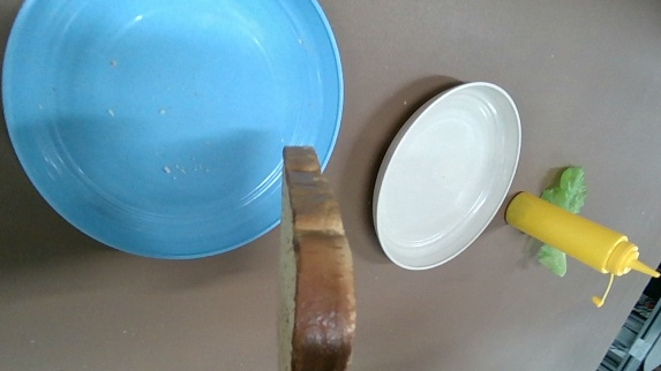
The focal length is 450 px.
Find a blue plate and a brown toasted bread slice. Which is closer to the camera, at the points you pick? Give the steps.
Blue plate: pixel (144, 97), depth: about 25.9 cm
Brown toasted bread slice: pixel (314, 292), depth: about 14.5 cm
Comparison: 14.5 < 25.9
Answer: brown toasted bread slice
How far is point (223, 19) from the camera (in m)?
0.27
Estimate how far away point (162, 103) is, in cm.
26.6
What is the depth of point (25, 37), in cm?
20.6
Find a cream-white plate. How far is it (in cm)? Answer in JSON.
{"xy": [447, 175], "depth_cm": 46.9}
